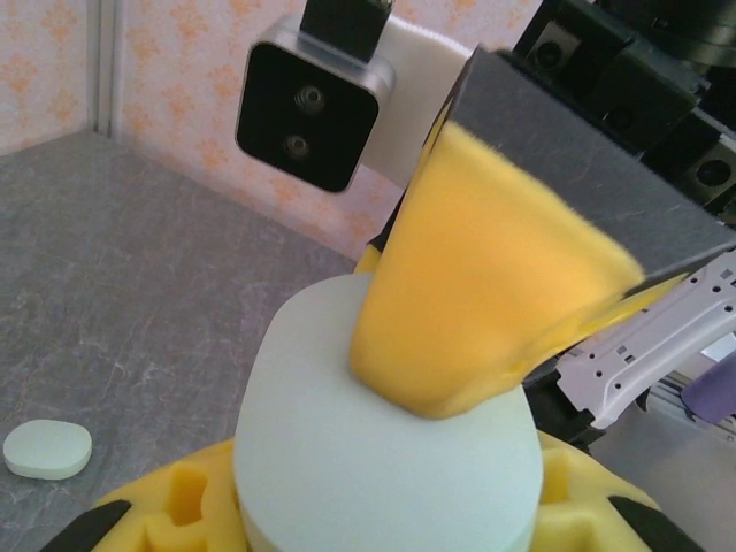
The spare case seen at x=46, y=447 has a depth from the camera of thirty-five centimetres.
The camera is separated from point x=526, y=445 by six centimetres.
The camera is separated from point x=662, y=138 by ten centimetres.
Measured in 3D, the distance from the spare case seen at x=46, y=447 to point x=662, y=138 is forty-four centimetres.
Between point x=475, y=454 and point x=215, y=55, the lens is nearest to point x=475, y=454.
